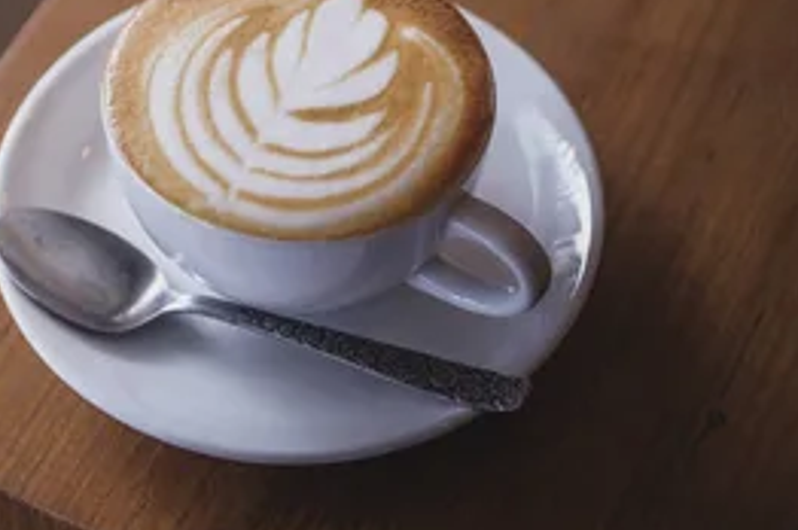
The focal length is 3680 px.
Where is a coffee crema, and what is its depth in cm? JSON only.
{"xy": [300, 92], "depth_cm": 87.1}
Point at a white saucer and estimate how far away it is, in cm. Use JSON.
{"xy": [281, 376], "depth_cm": 87.9}
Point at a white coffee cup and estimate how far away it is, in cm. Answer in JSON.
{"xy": [348, 257], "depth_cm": 84.9}
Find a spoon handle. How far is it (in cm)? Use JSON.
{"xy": [376, 357], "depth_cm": 86.7}
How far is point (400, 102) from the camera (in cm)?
86.3
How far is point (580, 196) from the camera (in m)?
0.904
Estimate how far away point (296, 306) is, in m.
0.870
